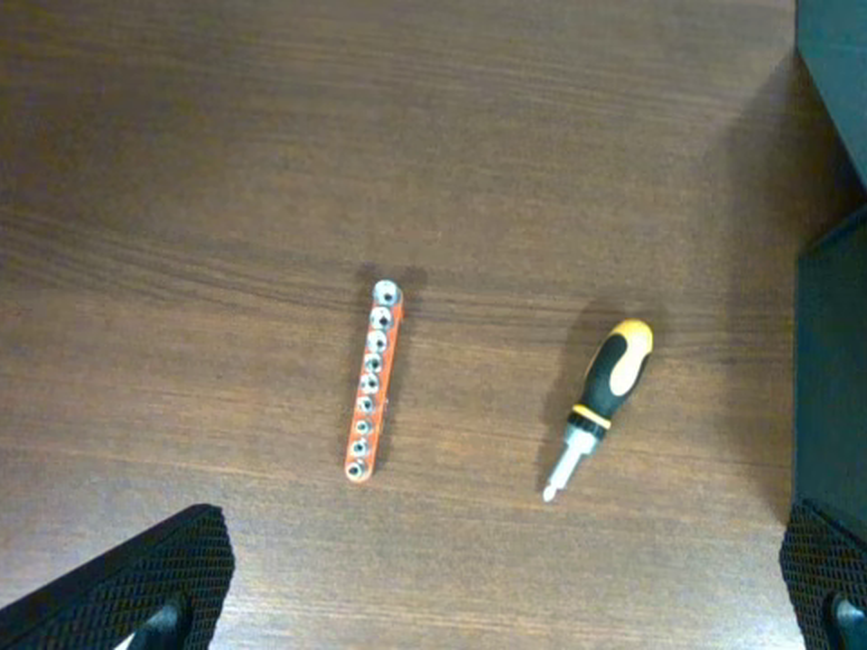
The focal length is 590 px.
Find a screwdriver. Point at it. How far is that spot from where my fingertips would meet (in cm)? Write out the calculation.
Where the fingertips would meet: pixel (505, 533), depth ≈ 9.5 cm
Screwdriver: pixel (624, 352), depth ≈ 34.5 cm
Forward = object depth − fingertip depth = 34.5 − 9.5 = 25.0 cm
Right of the fingertips ≈ 6.7 cm
Down from the fingertips ≈ -1.8 cm
Straight-line distance = √(forward² + right² + down²) = √(25.0² + 6.7² + (-1.8)²) = 25.9 cm
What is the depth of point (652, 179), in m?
0.404
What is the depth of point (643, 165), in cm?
40.6
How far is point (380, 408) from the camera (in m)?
0.352
